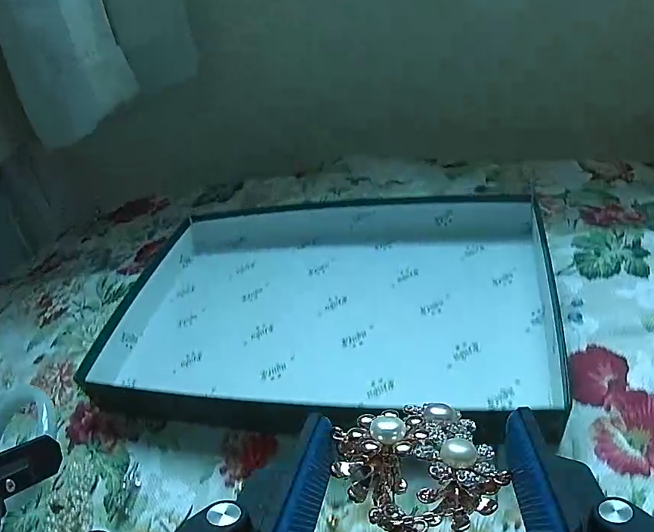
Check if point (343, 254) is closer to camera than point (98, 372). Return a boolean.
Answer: False
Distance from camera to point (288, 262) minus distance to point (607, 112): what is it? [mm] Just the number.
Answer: -98
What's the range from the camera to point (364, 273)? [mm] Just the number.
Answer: 369
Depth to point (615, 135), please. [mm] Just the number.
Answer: 517
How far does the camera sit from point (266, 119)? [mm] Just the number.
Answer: 616
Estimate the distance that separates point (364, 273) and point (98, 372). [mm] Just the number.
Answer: 227
